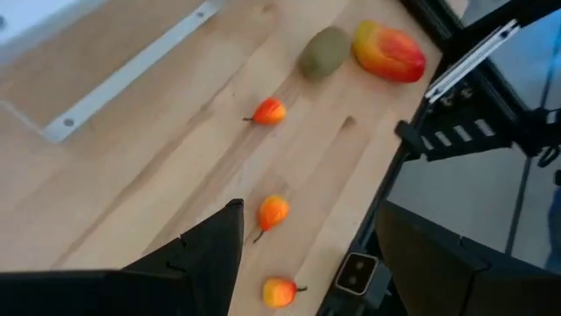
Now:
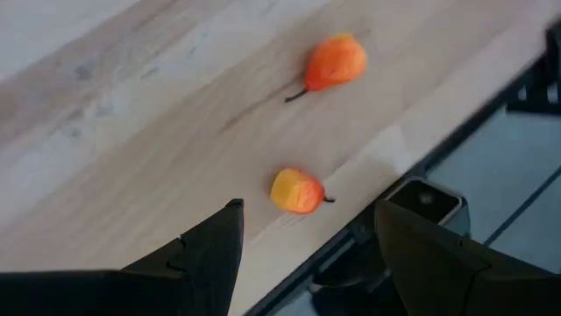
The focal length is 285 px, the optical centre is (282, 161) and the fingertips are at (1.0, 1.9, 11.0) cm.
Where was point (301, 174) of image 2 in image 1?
[277, 280]
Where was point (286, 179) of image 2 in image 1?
[269, 287]
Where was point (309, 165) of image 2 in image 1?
[281, 271]
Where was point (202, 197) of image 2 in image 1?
out of view
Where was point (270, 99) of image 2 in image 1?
[244, 245]
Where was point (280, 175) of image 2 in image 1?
[265, 286]
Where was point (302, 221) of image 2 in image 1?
[292, 310]
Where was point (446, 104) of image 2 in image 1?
[353, 199]
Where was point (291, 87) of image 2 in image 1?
[254, 232]
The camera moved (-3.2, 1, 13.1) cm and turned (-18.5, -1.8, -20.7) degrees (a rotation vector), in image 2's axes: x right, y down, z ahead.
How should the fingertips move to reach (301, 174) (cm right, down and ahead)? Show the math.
Match in image 1: (277, 280)
Lens distortion: small
Corrected for the turn = (277, 280) rotated by (18.5, 1.8, 20.7) degrees = (263, 176)
Parallax in x = 263 - 301 = -38 px
Pixels from centre = 263 - 282 = -19 px
Depth = (focal length * move right - pixels from centre * move ahead) / parallax = (285 * (-3.2) - (-19) * 13.1) / (-38) = (-912 - (-248.9)) / (-38) = -663.1 / (-38) = 17.4 cm
Right of the camera = (x - centre x) * depth / focal length = (301 - 282) * 17.4 / 285 = 1.2 cm
Down from the camera = (y - centre y) * depth / focal length = (174 - 161) * 17.4 / 285 = 0.8 cm
From the fingertips = (right, down, depth) - fingertips = (1.2, 0.8, 17.4) - (1.0, 1.9, 11.0) = (0.2, -1.1, 6.4) cm
Between the fingers? no
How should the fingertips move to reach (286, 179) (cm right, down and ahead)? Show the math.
Match in image 1: (269, 287)
Lens distortion: small
Corrected for the turn = (269, 287) rotated by (18.5, 1.8, 20.7) degrees = (254, 179)
Parallax in x = 254 - 286 = -32 px
Pixels from centre = 254 - 282 = -28 px
Depth = (focal length * move right - pixels from centre * move ahead) / parallax = (285 * (-3.2) - (-28) * 13.1) / (-32) = (-912 - (-366.8)) / (-32) = -545.2 / (-32) = 17.0 cm
Right of the camera = (x - centre x) * depth / focal length = (286 - 282) * 17.0 / 285 = 0.2 cm
Down from the camera = (y - centre y) * depth / focal length = (179 - 161) * 17.0 / 285 = 1.1 cm
From the fingertips = (right, down, depth) - fingertips = (0.2, 1.1, 17.0) - (1.0, 1.9, 11.0) = (-0.8, -0.8, 6.0) cm
Between the fingers? no
